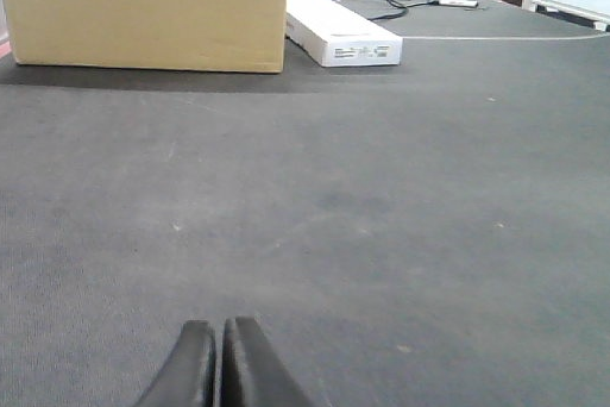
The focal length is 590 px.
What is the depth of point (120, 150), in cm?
66.8
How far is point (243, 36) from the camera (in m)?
0.966
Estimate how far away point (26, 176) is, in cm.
59.8
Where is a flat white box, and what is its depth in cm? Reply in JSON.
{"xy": [343, 36], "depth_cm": 105.0}
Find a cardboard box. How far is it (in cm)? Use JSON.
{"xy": [146, 13], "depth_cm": 95.7}
